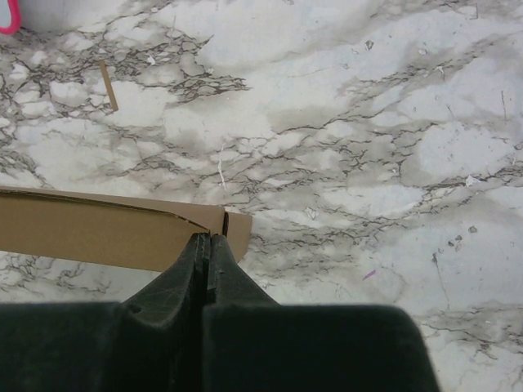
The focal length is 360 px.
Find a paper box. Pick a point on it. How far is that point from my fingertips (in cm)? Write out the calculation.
Where the fingertips would meet: at (211, 243), depth ~ 14.9 cm
Paper box: at (100, 229), depth ~ 17.1 cm
Ahead = object depth - fingertip depth = 17.1 - 14.9 = 2.2 cm
Right of the fingertips ~ -5.4 cm
Down from the fingertips ~ -0.4 cm
Total distance = sqrt(ahead**2 + right**2 + down**2) = sqrt(2.2**2 + (-5.4)**2 + (-0.4)**2) = 5.8 cm
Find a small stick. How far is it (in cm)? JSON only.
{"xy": [103, 65], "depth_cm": 32.1}
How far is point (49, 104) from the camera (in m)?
0.33
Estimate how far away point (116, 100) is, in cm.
31.7
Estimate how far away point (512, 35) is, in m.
0.27
